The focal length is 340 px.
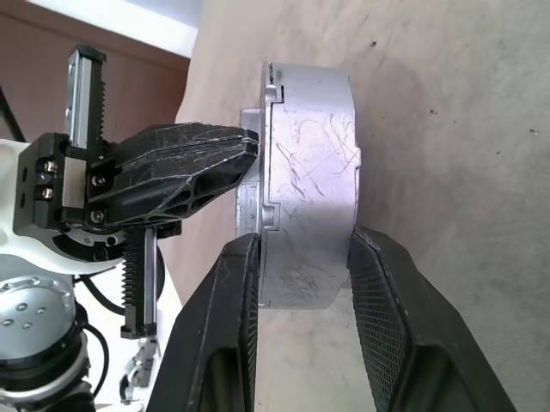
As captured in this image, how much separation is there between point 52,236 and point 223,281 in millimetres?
100

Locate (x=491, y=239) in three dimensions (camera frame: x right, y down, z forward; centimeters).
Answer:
(6.3, 1.0, 9.6)

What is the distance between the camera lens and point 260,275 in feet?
0.326

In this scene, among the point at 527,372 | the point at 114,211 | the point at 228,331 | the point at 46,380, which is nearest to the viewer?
the point at 228,331

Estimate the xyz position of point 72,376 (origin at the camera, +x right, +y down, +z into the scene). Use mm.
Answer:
(-148, 127, 248)

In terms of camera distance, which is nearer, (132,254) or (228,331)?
(228,331)

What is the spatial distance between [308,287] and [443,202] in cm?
5.3

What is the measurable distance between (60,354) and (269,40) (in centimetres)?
28.7

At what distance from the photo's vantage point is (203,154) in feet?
0.355

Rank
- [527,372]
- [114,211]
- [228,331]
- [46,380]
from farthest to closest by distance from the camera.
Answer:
[46,380] > [114,211] > [527,372] > [228,331]

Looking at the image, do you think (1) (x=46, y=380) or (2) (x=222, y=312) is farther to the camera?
(1) (x=46, y=380)

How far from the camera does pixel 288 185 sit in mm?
90

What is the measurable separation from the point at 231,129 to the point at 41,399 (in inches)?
10.05

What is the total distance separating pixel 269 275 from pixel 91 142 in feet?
0.295

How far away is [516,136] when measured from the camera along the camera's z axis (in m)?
0.094

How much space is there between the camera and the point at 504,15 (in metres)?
0.102

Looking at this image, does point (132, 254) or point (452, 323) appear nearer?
point (452, 323)

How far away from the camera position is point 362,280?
0.083 m

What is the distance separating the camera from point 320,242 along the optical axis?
9.3cm

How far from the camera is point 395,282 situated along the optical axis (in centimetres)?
6.8

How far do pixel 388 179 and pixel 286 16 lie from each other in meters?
0.180

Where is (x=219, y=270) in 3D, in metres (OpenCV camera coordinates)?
(-0.011, 0.014, 0.075)

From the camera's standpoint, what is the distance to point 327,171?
0.297 ft
